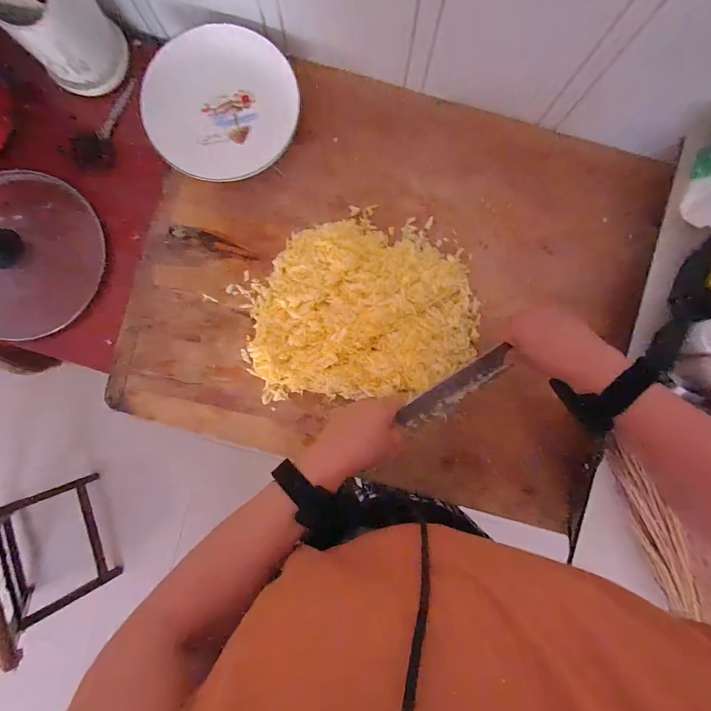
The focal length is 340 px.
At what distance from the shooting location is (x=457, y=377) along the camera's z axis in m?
0.445

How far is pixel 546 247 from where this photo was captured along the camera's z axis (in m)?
0.497

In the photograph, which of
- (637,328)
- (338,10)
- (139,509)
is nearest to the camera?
(637,328)

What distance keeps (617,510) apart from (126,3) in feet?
3.137

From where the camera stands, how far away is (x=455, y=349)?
0.474 m

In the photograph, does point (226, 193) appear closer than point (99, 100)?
Yes

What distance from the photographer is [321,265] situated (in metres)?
0.458

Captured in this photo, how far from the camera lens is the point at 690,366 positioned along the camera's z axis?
1.353ft

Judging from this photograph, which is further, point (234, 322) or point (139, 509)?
point (139, 509)

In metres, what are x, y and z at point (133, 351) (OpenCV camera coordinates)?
(-0.313, -0.005, 0.482)

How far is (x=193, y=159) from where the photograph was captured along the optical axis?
1.526 ft

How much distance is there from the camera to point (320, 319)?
45.8 centimetres

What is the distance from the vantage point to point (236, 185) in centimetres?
46.9

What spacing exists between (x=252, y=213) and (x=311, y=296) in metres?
0.145

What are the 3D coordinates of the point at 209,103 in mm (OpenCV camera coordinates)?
(-204, -352, 478)

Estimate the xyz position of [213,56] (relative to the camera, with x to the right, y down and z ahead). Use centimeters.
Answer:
(-18.8, -39.7, 45.4)

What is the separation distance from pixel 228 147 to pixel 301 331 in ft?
0.900

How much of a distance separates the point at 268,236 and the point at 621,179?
1.605ft

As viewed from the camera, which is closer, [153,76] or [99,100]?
[153,76]

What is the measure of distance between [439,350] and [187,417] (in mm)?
362

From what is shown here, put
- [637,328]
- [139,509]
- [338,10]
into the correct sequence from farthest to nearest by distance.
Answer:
[139,509] > [338,10] > [637,328]

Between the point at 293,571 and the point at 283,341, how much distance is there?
28.0cm

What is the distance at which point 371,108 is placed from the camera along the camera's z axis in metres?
0.489
